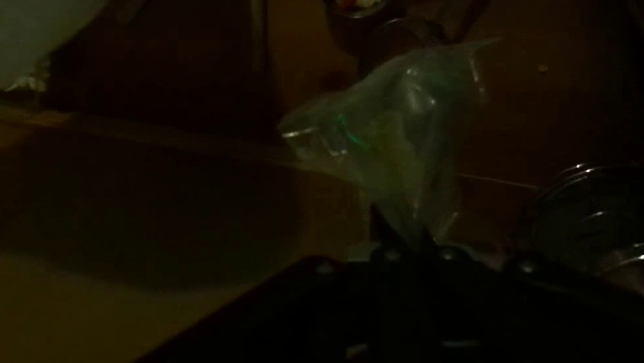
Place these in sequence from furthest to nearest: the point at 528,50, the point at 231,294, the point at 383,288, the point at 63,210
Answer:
1. the point at 528,50
2. the point at 63,210
3. the point at 231,294
4. the point at 383,288

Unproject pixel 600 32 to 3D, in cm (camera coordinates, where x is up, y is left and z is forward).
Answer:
(12.8, -23.9, 42.2)

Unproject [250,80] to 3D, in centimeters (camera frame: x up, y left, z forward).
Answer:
(10.4, 7.3, 49.5)

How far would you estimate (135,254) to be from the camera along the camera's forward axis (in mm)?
368

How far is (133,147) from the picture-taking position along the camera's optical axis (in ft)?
1.61

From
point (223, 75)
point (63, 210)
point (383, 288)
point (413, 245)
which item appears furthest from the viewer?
point (223, 75)

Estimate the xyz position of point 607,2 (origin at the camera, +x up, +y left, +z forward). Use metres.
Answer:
(0.149, -0.238, 0.410)

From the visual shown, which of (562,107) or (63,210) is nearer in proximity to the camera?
(63,210)

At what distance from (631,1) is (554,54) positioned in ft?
0.25

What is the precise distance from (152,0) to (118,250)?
24.8cm

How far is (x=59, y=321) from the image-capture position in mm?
310

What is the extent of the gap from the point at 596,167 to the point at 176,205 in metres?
0.40

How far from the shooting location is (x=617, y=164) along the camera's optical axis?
0.48m

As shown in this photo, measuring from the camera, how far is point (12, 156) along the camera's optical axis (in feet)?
1.49

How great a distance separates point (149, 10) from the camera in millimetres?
470

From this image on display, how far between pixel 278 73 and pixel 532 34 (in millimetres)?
237

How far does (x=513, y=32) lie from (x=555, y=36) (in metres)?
0.04

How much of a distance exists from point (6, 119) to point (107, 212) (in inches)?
8.10

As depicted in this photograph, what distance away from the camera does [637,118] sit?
45.6 centimetres

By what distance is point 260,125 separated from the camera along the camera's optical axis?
521 mm

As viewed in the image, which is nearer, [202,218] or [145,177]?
[202,218]

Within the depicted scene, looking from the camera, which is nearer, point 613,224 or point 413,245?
point 413,245

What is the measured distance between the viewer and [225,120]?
0.52 meters
